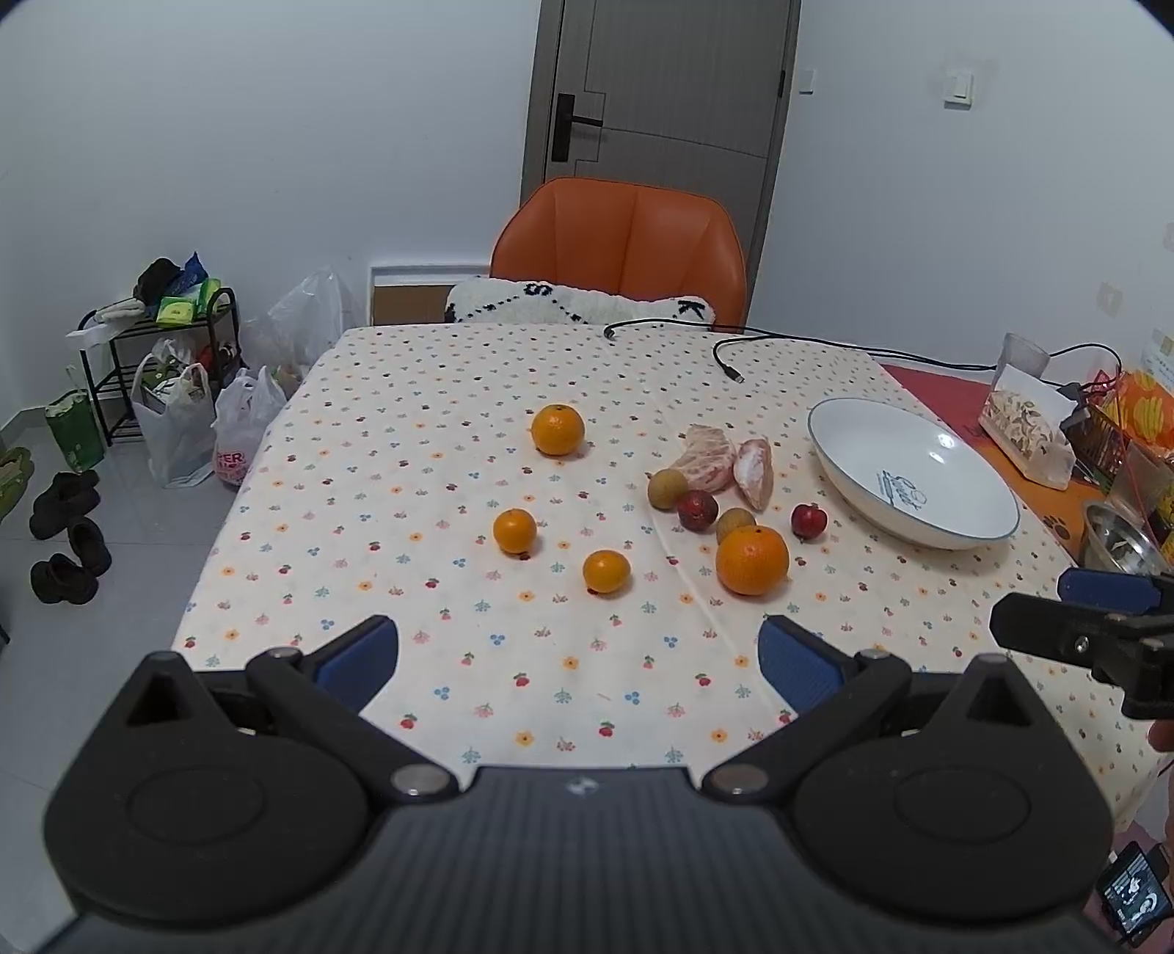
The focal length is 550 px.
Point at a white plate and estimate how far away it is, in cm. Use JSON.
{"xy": [902, 468], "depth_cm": 44.2}
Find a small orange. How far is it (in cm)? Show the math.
Location: (752, 555)
Edges: (752, 525), (752, 595)
Size in the image = 595 - 525 = 70 px
Physical size ≈ 4.0 cm
Distance = focal length · physical size / size in the image = 550 · 4.0 / 70 = 31.4 cm
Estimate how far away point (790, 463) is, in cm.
43.6
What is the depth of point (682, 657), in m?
0.27
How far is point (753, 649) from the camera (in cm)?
27.5
